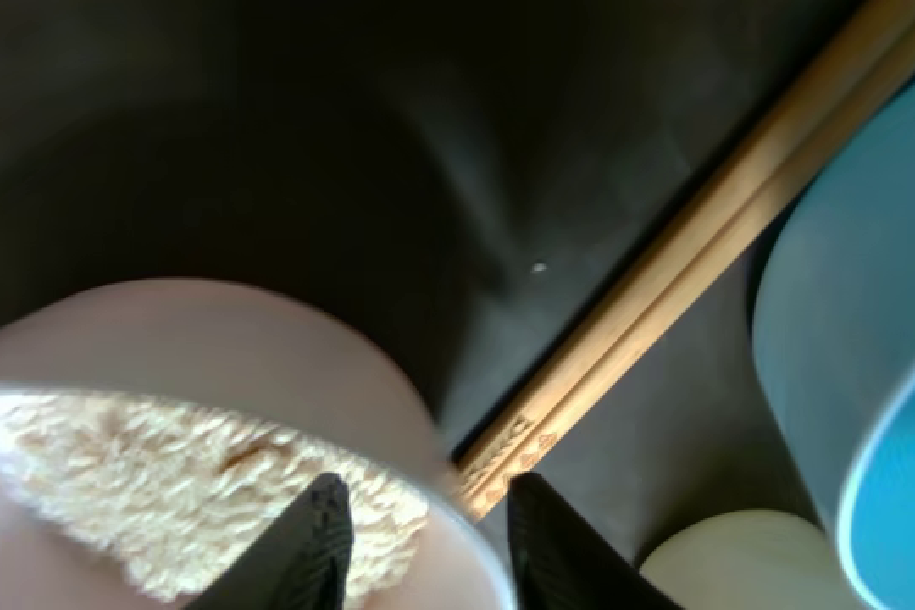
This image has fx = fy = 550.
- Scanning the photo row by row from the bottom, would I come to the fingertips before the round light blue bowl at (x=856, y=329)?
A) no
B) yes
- B
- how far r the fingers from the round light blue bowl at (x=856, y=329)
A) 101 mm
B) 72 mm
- B
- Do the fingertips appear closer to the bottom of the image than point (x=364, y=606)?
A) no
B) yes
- A
